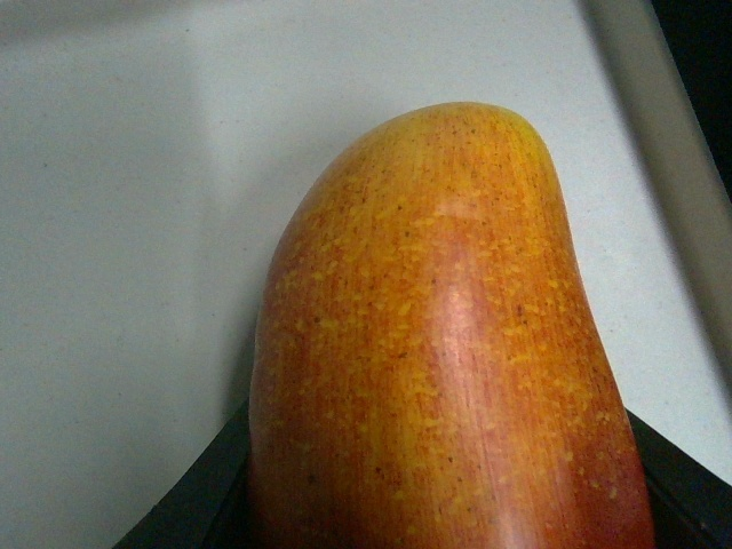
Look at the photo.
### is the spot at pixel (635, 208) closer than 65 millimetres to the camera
no

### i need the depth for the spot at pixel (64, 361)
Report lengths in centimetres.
I'd estimate 10.7 centimetres.

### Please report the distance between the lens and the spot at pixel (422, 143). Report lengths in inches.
I'd say 2.7 inches.

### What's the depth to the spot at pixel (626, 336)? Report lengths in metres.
That's 0.111 metres.

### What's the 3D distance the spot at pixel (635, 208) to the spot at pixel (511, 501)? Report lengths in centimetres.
It comes to 9.3 centimetres.

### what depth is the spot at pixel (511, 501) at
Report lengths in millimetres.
Maybe 54 millimetres.

